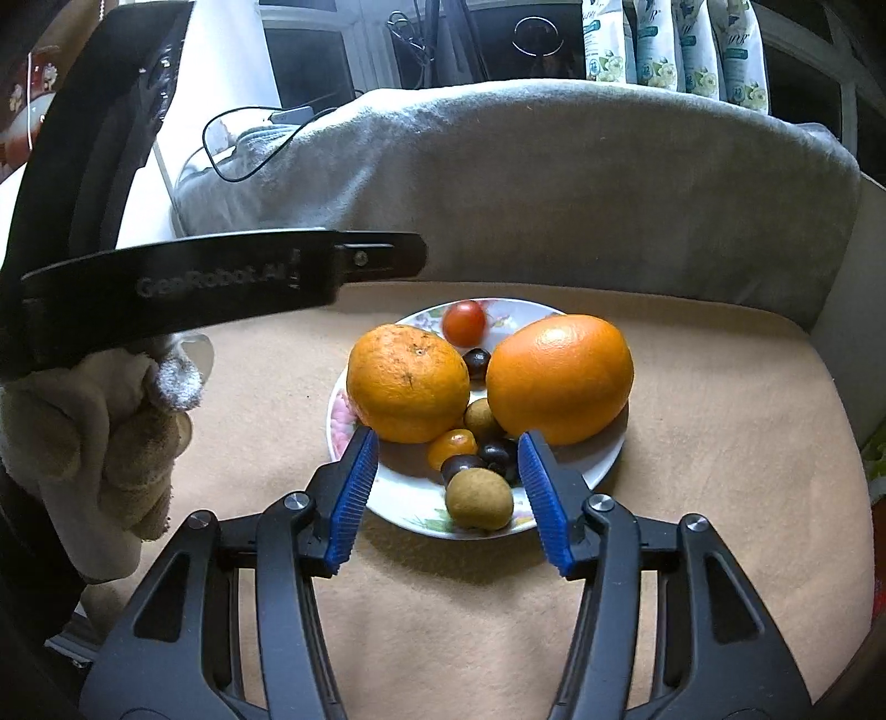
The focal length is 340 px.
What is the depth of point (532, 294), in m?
0.282
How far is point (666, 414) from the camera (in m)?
0.184
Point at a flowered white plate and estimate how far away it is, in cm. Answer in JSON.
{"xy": [407, 493], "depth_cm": 16.5}
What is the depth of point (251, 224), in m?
0.339
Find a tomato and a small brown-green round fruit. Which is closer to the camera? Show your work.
Tomato: at (463, 326), depth ≈ 24.2 cm
Small brown-green round fruit: at (478, 496), depth ≈ 12.9 cm
Comparison: 12.9 < 24.2
Closer to the camera: small brown-green round fruit
